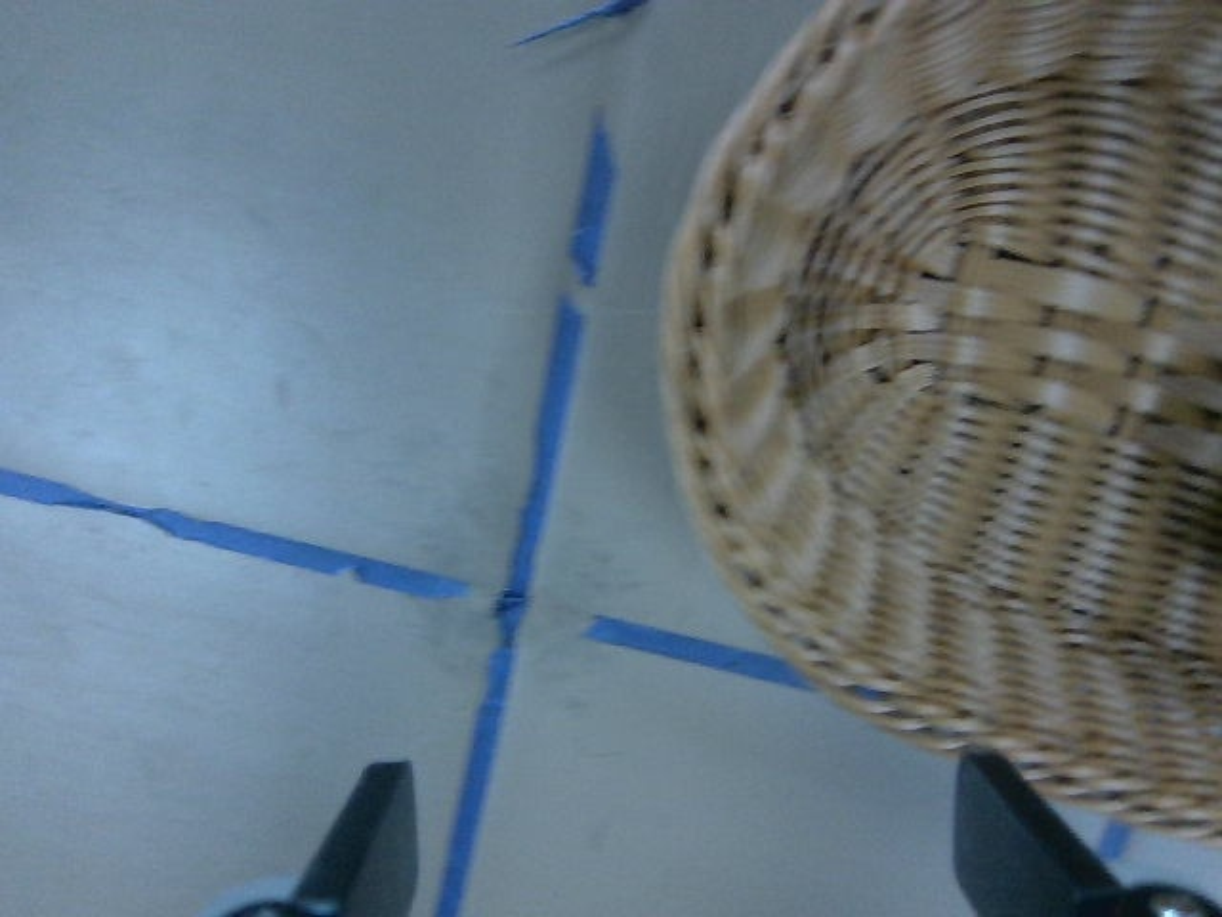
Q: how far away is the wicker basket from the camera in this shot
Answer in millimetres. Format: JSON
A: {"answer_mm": 284}
